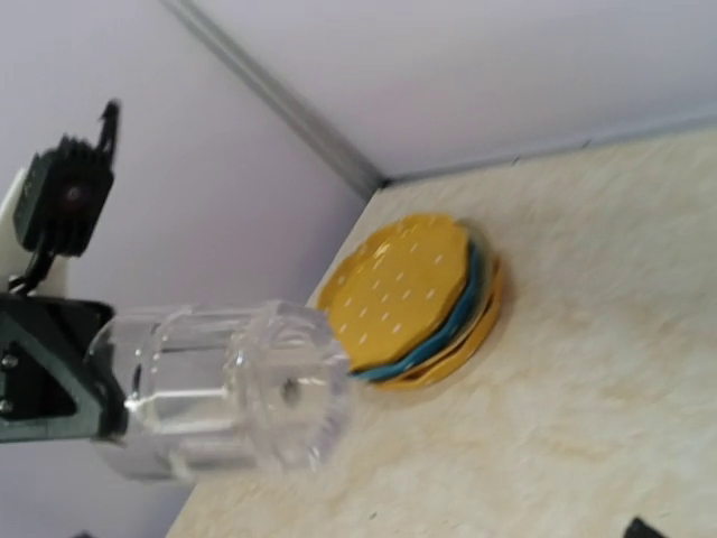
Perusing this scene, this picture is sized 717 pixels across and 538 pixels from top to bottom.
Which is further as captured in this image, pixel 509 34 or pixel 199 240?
pixel 199 240

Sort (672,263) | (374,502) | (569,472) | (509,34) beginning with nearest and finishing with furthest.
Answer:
(569,472) < (672,263) < (374,502) < (509,34)

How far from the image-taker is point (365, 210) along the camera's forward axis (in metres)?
0.905

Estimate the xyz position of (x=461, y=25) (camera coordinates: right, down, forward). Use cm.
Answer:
(11.8, -26.7, 59.2)

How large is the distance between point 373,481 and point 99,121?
22.53 inches

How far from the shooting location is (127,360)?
0.227 metres

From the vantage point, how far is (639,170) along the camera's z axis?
520 millimetres

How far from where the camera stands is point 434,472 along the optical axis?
1.561ft

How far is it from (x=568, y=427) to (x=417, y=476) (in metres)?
0.145

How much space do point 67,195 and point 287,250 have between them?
63.2 centimetres

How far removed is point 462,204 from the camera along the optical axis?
0.712m

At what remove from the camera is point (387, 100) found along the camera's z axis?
76.9 centimetres

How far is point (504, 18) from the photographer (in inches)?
21.82

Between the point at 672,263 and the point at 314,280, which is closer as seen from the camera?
the point at 672,263

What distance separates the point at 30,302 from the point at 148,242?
0.530 meters

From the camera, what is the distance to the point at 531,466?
412 millimetres

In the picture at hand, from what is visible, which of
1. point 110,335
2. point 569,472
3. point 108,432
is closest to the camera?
point 108,432

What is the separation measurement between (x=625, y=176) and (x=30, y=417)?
533mm

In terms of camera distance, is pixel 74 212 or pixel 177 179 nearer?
pixel 74 212

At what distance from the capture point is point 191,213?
0.793 meters

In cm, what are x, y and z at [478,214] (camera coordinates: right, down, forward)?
(15.0, -6.5, 67.1)

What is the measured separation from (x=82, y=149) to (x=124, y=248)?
0.518 meters

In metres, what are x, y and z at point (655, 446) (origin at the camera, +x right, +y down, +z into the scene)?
(0.205, 0.120, 0.350)
